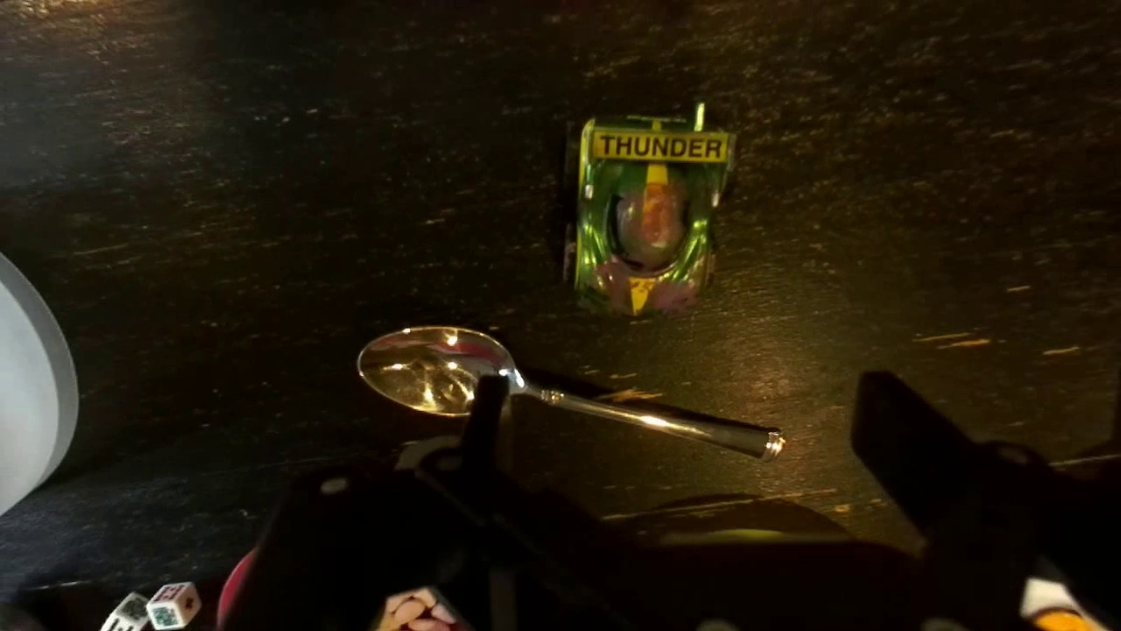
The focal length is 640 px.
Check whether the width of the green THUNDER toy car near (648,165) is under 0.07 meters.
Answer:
Yes
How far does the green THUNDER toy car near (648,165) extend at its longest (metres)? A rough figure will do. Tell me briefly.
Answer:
About 0.07 meters, I think.
